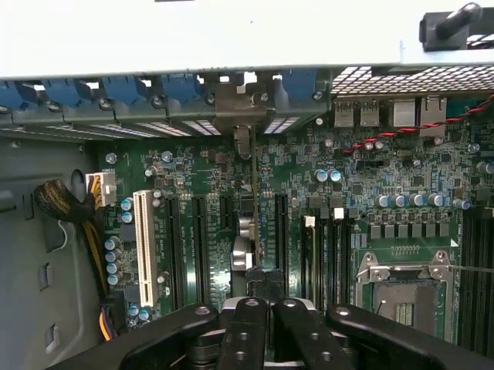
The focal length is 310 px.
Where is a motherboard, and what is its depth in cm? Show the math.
Position in the image: (359, 227)
Edges: (105, 243), (462, 227)
Span in the image = sqrt((462 - 105)**2 + (243 - 227)**2) = 357 px
Physical span ~ 27.2 cm
Distance = focal length * physical span / span in the image = 310 * 27.2 / 357 = 23.6 cm
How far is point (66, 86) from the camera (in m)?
0.102
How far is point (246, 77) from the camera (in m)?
0.112
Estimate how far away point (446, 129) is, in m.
0.225
